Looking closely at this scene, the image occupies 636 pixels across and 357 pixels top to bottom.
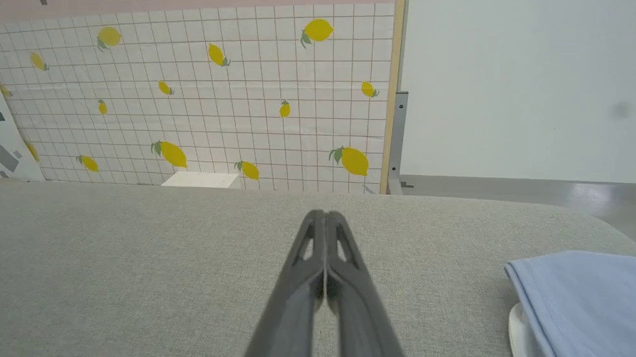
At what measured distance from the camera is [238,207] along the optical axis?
418 millimetres

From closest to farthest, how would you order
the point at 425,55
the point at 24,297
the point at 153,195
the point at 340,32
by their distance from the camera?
the point at 24,297 < the point at 153,195 < the point at 340,32 < the point at 425,55

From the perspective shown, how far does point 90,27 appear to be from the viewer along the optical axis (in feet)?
2.85

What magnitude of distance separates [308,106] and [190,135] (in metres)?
0.39

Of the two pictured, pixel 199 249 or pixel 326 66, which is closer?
pixel 199 249

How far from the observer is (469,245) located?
0.34 m

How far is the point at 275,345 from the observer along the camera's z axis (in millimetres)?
60

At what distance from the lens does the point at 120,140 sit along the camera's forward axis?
1029mm

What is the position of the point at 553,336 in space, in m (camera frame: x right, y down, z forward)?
(0.157, 0.106, 0.205)

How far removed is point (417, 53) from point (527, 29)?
0.970ft

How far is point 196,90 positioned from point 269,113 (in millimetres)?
219

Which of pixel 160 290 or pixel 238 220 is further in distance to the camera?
pixel 238 220

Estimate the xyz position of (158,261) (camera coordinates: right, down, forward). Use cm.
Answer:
(-16.3, 8.5, 31.7)

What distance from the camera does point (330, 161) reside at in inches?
37.58

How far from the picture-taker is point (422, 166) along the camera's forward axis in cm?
109.8

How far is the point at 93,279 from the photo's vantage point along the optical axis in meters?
0.29

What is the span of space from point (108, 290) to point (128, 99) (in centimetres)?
85.0

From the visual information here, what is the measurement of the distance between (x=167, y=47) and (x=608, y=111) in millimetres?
1295

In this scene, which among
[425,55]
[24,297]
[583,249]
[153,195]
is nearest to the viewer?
[24,297]

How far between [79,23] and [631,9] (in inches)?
59.18

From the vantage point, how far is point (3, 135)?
1.09m

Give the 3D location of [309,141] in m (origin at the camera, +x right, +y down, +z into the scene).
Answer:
(-0.024, -0.108, 0.936)

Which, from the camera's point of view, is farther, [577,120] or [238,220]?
[577,120]
